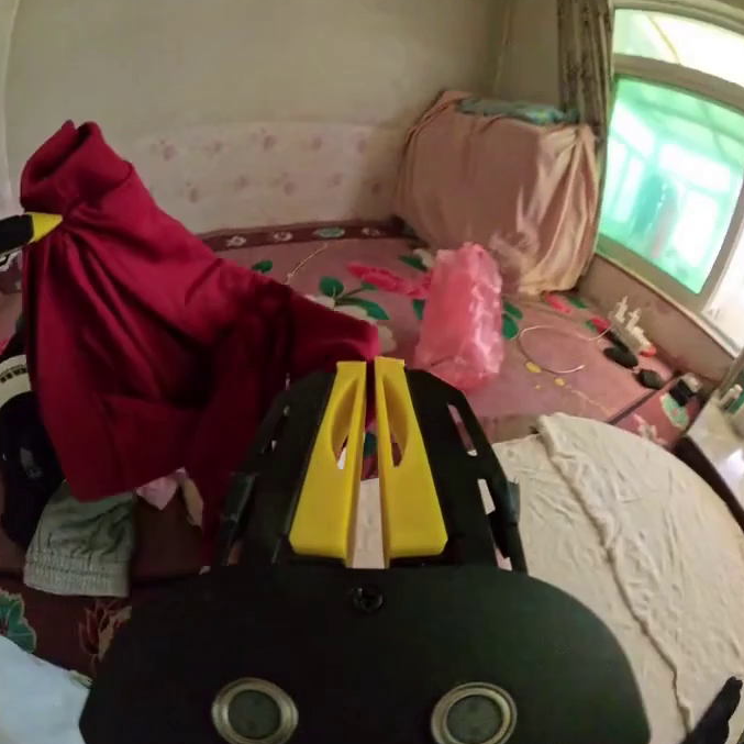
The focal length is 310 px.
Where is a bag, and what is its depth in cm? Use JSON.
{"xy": [461, 334], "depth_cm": 66.6}
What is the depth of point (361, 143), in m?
1.302
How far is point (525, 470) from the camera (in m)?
0.447
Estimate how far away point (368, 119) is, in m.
1.219
